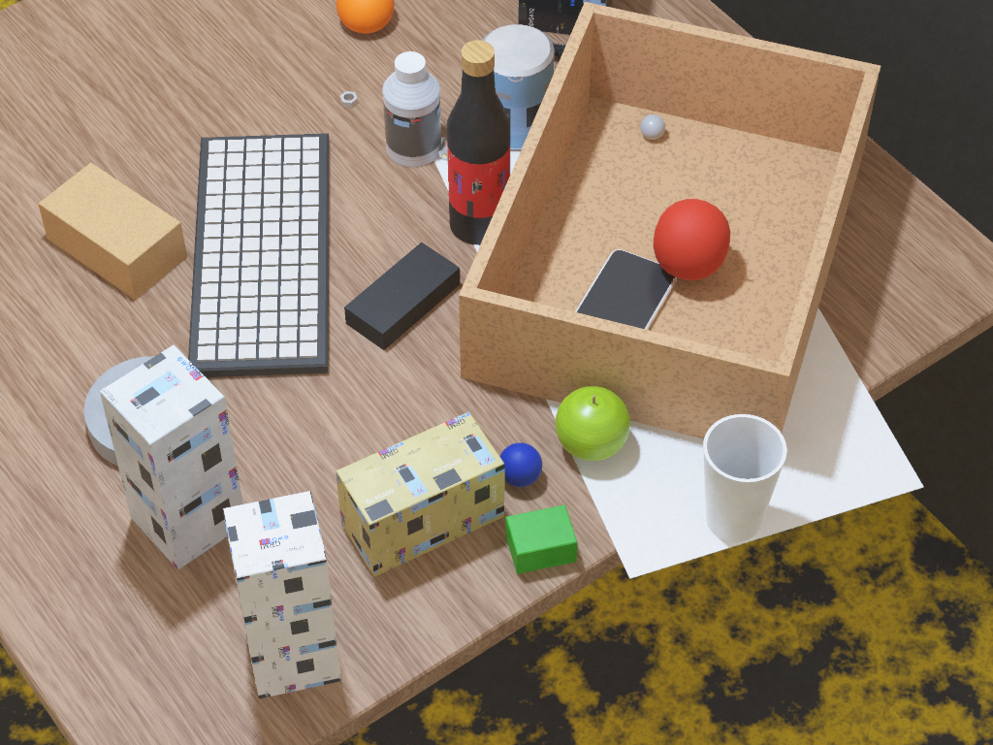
**Question:** How far is the bottle at (x=477, y=146) from me, looking through this camera? Answer in feet. Number only.
**Answer:** 6.4

**Question:** I need the actual distance from the nut at (x=346, y=97) to the box at (x=112, y=230), not the on-screen one. Answer in feet. Number only.
**Answer:** 1.0

**Question:** Is the nut at (x=346, y=97) farther from the camera than pixel (x=222, y=694), or is it the other way around?
**Answer:** nut at (x=346, y=97)

**Question:** Is pixel (x=796, y=664) farther from the camera than the box at (x=112, y=230), or is it the other way around?
**Answer:** pixel (x=796, y=664)

**Question:** Where along the depth axis is pixel (x=914, y=163), counting from the camera? Answer in feet. Number only.
**Answer:** 7.9

**Question:** Say which is nearer to the lens: pixel (x=66, y=188) or pixel (x=767, y=542).
**Answer:** pixel (x=66, y=188)

**Question:** Can you estimate how far pixel (x=796, y=664) is from the bottle at (x=477, y=146)? Answer in feet. Number only.
**Answer:** 3.1

**Question:** Is it more than 3 ft from the camera to pixel (x=513, y=315)? Write 1 for yes and 0 for no.
**Answer:** 1

